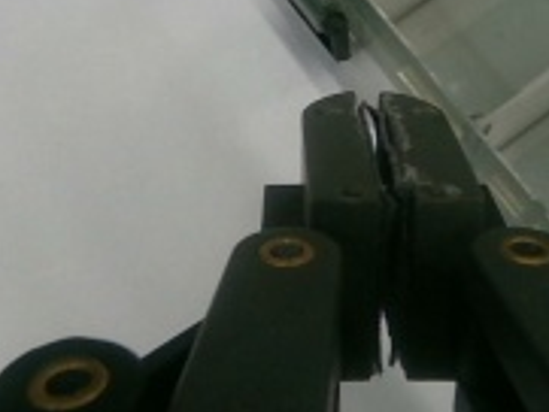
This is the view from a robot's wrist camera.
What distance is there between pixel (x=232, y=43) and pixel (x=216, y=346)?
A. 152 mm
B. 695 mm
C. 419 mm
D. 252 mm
A
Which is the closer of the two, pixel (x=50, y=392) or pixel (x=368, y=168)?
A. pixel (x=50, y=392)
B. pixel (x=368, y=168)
A
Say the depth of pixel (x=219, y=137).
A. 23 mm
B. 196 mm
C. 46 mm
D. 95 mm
B
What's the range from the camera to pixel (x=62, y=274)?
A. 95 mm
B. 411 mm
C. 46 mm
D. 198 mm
D
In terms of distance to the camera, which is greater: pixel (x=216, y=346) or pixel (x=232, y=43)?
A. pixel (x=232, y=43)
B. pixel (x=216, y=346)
A
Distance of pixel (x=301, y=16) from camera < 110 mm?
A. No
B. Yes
A
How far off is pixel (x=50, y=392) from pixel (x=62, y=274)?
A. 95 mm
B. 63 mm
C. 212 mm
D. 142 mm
D
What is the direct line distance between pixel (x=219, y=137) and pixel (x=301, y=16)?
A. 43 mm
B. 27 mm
A
